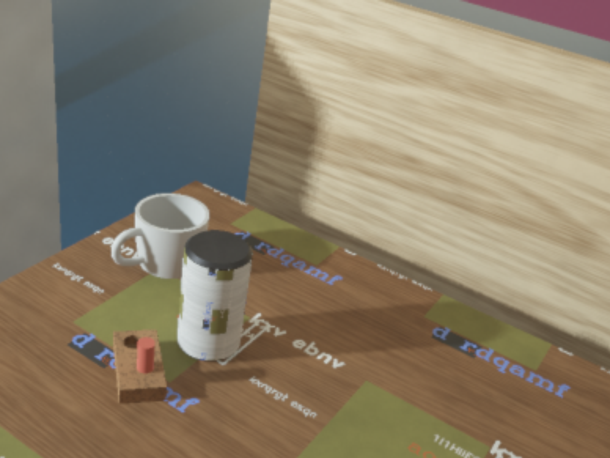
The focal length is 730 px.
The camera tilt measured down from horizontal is 31 degrees.
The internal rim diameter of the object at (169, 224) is 3.0 inches.
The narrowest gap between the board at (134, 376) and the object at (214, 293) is 0.9 inches.
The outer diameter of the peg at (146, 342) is 0.6 inches.
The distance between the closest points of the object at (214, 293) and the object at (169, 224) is 3.0 inches.
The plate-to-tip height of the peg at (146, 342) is 1.2 inches.
